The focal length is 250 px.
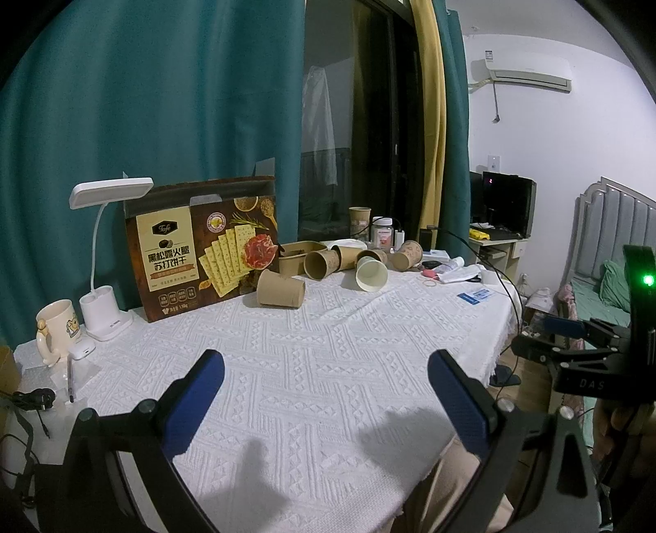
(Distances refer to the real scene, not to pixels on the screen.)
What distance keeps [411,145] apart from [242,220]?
1.068 m

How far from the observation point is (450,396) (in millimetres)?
86

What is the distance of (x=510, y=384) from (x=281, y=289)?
1.445 meters

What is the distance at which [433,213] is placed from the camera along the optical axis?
113.8 centimetres

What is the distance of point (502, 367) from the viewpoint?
121.8 centimetres

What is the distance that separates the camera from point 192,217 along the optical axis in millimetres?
429

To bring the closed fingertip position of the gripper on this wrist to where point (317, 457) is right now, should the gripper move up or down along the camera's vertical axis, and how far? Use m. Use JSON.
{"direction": "down", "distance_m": 0.144}

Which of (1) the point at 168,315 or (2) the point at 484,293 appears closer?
(1) the point at 168,315

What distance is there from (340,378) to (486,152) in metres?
2.329

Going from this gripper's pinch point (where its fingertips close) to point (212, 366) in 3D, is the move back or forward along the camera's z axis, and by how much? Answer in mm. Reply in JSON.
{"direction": "back", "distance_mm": 32}

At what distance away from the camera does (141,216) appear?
1.186ft

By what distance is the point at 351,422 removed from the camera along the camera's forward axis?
252mm

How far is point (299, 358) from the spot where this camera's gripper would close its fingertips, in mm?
248

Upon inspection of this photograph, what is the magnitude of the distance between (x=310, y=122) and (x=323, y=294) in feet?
4.379

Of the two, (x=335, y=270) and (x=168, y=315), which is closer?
(x=168, y=315)

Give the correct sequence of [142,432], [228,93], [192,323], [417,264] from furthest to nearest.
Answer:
[417,264], [228,93], [192,323], [142,432]

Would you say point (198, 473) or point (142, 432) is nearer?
point (142, 432)

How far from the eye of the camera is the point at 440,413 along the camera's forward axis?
25.3 cm

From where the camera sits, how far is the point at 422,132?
1.027m

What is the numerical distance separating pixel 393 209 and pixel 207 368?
1.337 m

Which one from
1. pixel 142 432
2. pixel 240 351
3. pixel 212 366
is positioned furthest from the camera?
pixel 240 351

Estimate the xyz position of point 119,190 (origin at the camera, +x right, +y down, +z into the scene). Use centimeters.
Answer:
(-30.6, -13.3, 26.4)

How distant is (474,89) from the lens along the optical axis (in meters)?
1.515

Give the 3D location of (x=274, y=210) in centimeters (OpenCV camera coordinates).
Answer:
(-11.4, -15.8, 55.1)

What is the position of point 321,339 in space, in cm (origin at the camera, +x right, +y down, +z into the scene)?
(-0.6, 9.7, 40.6)

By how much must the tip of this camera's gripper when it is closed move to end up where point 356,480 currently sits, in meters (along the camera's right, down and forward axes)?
(0.030, 0.156, 0.051)

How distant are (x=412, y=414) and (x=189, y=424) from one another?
0.864 feet
